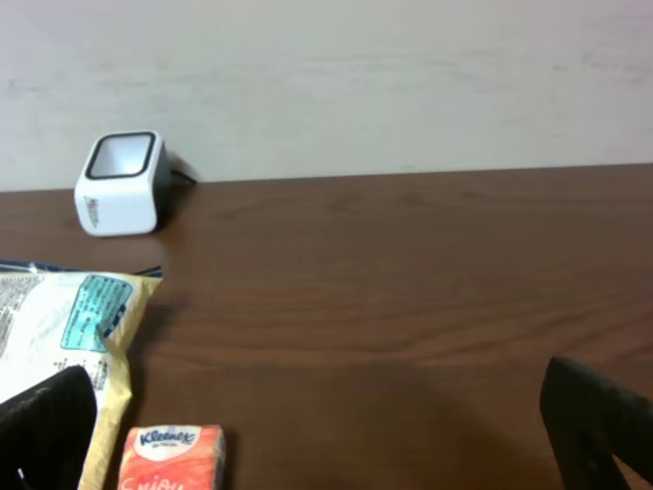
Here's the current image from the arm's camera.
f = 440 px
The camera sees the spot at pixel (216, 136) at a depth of 58.2cm.
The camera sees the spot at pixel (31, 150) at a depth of 59.0cm.
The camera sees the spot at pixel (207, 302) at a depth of 38.8cm.
